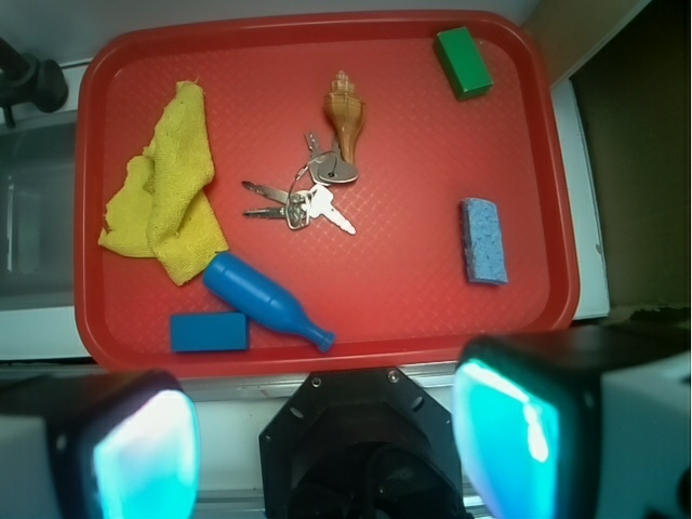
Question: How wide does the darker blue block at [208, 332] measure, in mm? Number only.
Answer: 32

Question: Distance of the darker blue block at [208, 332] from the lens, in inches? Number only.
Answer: 11.7

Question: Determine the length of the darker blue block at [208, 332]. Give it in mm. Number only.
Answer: 65

